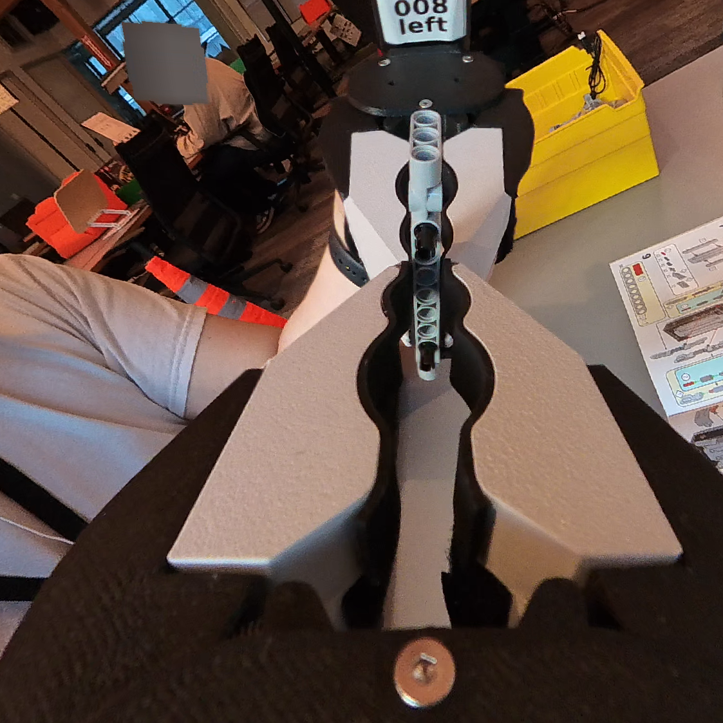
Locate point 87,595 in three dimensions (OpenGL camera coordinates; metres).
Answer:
(-0.031, -0.026, -0.069)

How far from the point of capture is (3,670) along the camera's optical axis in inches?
2.51

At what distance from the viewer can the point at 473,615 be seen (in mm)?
324

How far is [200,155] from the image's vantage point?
338.7cm

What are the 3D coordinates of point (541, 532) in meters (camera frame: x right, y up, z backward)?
(0.024, -0.022, -0.067)

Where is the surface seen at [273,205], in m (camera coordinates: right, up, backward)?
(-0.636, 1.203, -3.939)

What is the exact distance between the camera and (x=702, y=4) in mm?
2156

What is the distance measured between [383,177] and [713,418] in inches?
10.10

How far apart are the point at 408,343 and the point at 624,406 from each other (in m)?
0.078

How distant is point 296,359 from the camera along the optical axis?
0.100 metres

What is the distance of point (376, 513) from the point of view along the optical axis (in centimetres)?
7.5

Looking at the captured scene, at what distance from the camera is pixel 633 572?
2.43 inches

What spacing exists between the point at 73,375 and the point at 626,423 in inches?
17.80

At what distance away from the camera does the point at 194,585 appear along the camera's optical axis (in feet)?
0.223

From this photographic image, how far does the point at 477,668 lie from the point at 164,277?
5.462 ft

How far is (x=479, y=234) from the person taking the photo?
0.176 metres
